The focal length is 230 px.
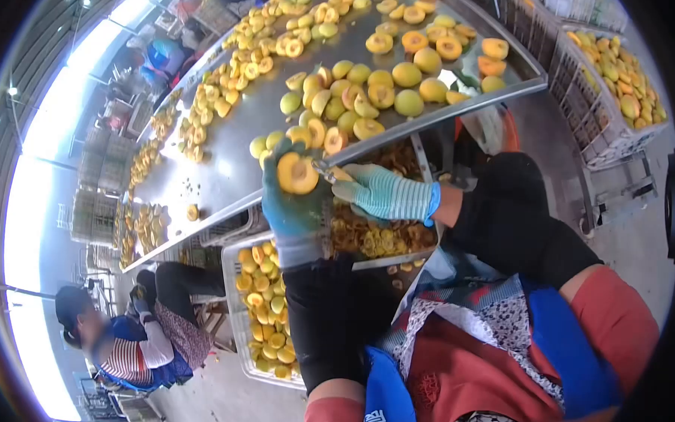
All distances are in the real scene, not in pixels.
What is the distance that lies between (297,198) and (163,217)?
0.890 m

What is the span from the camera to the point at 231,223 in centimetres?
96.1

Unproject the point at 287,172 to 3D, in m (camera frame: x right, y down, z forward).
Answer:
(-0.072, -0.055, 0.320)

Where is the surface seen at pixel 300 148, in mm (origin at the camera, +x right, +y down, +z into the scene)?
(-54, -91, 328)

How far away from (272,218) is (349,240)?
1.301 ft

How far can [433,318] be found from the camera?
0.268m

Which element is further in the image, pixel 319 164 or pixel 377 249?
pixel 377 249

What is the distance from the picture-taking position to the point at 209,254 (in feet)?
3.464

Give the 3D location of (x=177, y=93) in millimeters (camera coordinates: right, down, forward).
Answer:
(-1051, -767, 1097)

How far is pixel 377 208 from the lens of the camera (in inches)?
11.42

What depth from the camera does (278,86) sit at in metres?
0.656

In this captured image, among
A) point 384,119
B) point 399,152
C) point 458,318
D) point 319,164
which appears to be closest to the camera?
point 458,318

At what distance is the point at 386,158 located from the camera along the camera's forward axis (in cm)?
73.0

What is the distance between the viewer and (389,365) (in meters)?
0.227

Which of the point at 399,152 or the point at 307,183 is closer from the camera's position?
the point at 307,183

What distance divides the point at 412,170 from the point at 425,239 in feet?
0.859

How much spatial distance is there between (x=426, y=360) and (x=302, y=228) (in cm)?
22.8

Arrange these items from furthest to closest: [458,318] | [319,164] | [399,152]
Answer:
1. [399,152]
2. [319,164]
3. [458,318]

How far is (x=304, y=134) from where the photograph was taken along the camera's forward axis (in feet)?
1.561

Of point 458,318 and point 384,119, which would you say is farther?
point 384,119

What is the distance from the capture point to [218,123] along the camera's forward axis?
0.745 m

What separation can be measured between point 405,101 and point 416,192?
0.774ft

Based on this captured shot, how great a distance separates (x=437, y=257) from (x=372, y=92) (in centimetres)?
34.4
